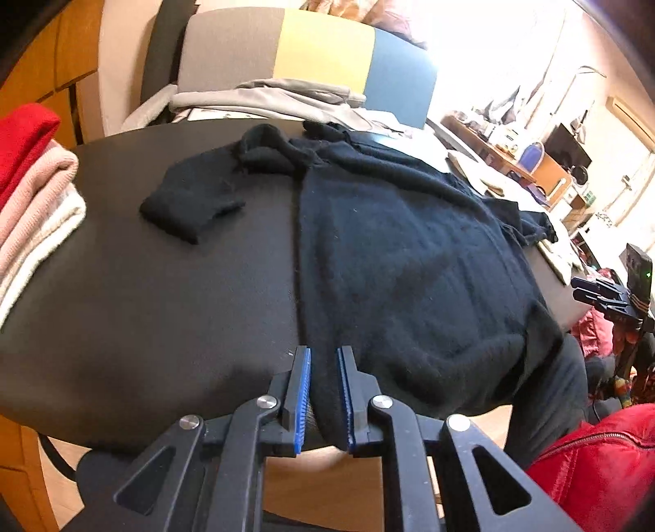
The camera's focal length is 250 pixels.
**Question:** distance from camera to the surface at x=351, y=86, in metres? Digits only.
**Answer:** 0.786

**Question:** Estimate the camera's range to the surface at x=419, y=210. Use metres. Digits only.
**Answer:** 0.335

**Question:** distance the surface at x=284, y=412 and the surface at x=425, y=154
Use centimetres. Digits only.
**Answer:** 63.9

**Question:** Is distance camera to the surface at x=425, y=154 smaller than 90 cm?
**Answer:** Yes.

